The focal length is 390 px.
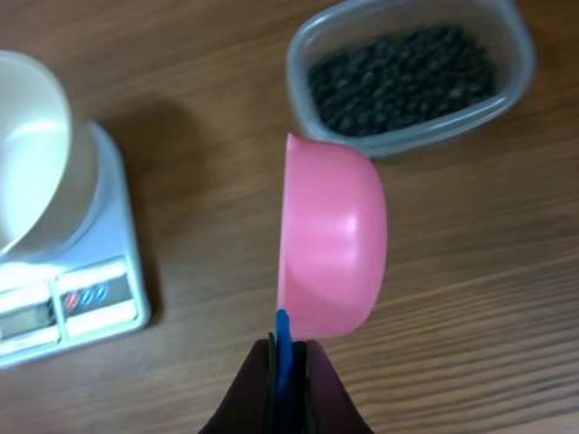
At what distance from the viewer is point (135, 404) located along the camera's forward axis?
32.7cm

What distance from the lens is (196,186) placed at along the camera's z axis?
14.12 inches

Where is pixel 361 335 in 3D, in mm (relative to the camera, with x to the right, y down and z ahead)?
(57, 94, 309)

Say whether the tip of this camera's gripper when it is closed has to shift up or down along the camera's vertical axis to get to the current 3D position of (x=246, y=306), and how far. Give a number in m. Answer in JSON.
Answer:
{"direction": "down", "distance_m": 0.041}

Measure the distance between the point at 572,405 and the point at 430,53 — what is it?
0.911 ft

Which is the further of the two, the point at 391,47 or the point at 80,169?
the point at 391,47

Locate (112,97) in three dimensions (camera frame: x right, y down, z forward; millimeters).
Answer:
(-179, -122, 393)

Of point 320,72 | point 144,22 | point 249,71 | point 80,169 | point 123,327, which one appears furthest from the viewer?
point 144,22

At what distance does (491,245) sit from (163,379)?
0.950ft

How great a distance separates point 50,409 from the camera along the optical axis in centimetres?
33.7

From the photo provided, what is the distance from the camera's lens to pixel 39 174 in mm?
341

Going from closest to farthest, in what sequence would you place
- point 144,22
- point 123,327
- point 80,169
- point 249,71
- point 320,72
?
point 80,169 → point 320,72 → point 123,327 → point 249,71 → point 144,22

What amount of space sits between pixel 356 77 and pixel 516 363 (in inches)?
9.63

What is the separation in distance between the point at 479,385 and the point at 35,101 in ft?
1.388

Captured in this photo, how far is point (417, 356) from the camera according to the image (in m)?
0.300

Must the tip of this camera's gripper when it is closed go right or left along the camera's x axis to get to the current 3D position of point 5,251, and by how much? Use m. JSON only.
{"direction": "left", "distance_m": 0.187}

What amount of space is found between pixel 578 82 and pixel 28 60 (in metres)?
0.435

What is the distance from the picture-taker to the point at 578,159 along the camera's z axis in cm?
30.9

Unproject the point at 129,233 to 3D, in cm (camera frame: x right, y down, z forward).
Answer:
(-13.8, 1.4, 33.7)

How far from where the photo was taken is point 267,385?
0.070 metres

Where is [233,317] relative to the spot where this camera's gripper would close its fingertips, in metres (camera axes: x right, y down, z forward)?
(-0.047, 0.050, 0.234)

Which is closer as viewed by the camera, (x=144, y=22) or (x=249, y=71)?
(x=249, y=71)

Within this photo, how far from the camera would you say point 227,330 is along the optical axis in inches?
12.87

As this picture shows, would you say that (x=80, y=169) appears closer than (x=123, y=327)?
Yes

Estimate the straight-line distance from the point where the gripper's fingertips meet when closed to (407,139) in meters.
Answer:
0.201

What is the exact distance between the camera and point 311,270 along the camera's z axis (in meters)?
0.095

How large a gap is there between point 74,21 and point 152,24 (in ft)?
0.314
